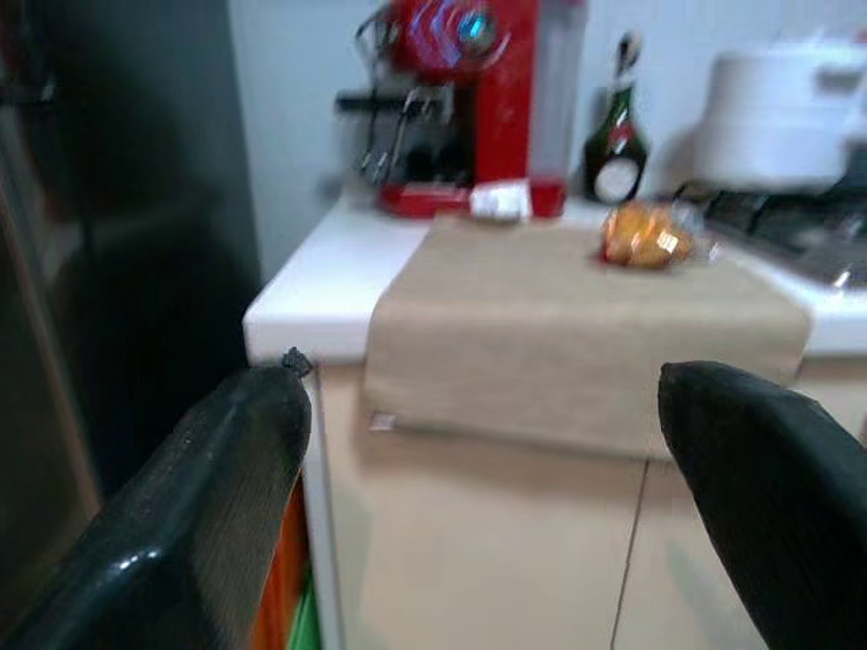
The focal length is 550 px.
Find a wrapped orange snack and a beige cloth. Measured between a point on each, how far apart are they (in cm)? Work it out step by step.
Wrapped orange snack: pixel (649, 236), depth ≈ 48.7 cm
Beige cloth: pixel (583, 339), depth ≈ 41.3 cm
Offset across the image ≈ 11.9 cm
Depth offset = 48.7 - 41.3 = 7.4 cm
Total distance = √(offset across the image² + depth offset²) = √(11.9² + 7.4²) = 14.0 cm
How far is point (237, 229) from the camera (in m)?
0.838
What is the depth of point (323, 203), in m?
0.896
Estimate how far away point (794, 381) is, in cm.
45.8
